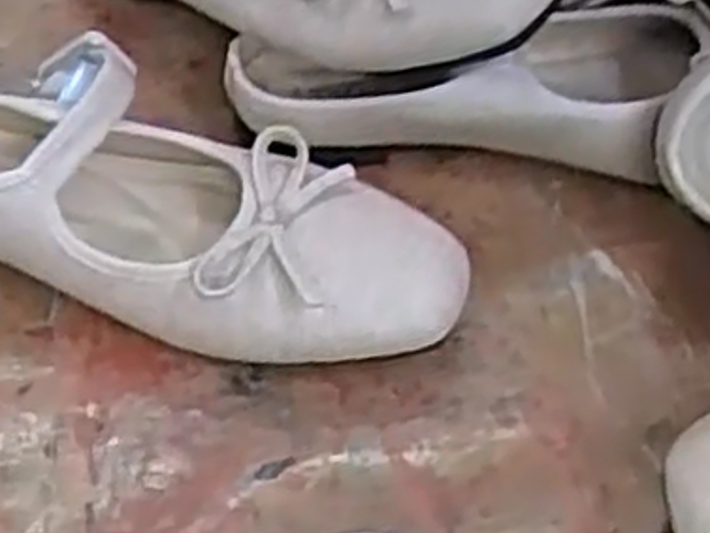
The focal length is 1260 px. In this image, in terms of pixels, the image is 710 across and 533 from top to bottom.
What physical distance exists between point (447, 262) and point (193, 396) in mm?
95

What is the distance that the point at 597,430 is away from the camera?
0.416 meters

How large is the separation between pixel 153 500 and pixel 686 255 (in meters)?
0.207

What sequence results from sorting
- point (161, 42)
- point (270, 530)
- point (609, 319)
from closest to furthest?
point (270, 530), point (609, 319), point (161, 42)

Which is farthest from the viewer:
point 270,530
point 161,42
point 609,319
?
point 161,42

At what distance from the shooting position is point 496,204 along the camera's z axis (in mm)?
476

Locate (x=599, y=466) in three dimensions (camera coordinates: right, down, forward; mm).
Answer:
(77, 63, 409)

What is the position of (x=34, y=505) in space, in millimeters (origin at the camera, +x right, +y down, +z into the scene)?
(-101, 75, 397)

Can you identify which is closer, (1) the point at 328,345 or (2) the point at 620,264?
(1) the point at 328,345

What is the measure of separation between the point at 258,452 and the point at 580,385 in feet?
0.358

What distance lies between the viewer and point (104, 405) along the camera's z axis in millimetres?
420

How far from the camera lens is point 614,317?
444mm

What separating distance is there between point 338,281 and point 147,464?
0.277 feet

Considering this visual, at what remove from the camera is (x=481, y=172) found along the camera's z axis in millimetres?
485

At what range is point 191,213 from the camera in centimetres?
45.0

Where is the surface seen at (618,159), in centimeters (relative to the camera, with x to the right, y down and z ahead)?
(9.6, -3.9, 46.7)

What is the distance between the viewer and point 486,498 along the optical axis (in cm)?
40.0

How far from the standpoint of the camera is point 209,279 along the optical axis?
395mm

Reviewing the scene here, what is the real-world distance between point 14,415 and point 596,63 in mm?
269

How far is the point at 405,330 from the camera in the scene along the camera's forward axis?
1.315ft

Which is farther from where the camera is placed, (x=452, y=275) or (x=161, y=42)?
(x=161, y=42)

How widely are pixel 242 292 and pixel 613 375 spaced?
0.421 ft

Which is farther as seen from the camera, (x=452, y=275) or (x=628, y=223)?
(x=628, y=223)
